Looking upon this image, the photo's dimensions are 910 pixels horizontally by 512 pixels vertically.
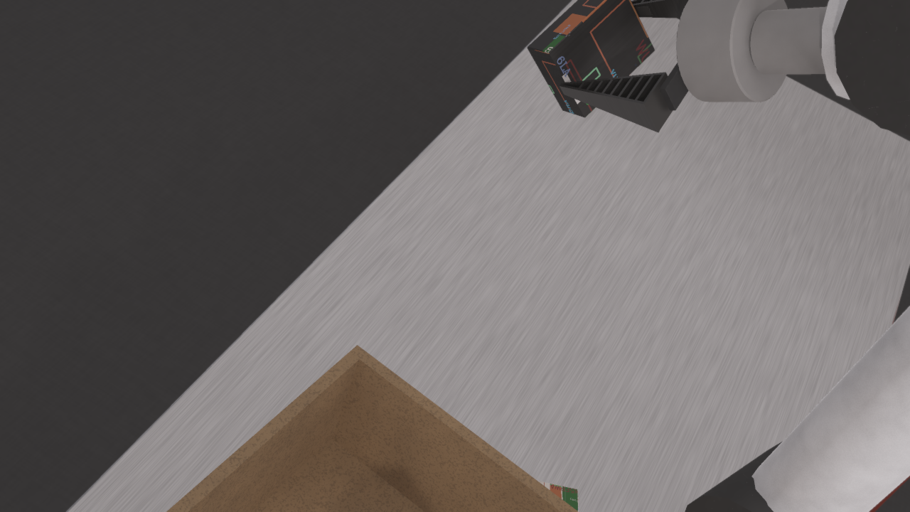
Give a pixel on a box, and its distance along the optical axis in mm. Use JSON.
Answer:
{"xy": [590, 47], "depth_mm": 874}

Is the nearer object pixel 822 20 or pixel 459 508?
pixel 822 20

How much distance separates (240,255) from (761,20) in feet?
5.283

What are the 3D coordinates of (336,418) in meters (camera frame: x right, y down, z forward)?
(-0.104, 0.143, 0.973)

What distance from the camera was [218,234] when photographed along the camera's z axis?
2.255 metres

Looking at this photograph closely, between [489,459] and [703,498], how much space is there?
171 millimetres

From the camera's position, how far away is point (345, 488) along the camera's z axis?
969 mm

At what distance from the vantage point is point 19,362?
1.918 meters

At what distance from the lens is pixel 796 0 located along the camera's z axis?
12.219 feet

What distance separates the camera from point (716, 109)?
1574 mm

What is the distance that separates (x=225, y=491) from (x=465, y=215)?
20.76 inches

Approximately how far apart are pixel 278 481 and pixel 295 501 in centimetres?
2.6

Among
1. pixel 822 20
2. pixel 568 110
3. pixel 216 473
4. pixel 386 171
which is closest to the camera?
pixel 822 20

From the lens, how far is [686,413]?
1.151 metres

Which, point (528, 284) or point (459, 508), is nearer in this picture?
point (459, 508)

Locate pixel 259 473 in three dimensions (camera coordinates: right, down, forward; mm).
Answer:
(-155, 173, 876)

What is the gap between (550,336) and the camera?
3.848 feet

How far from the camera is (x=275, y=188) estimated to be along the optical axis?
239.5cm
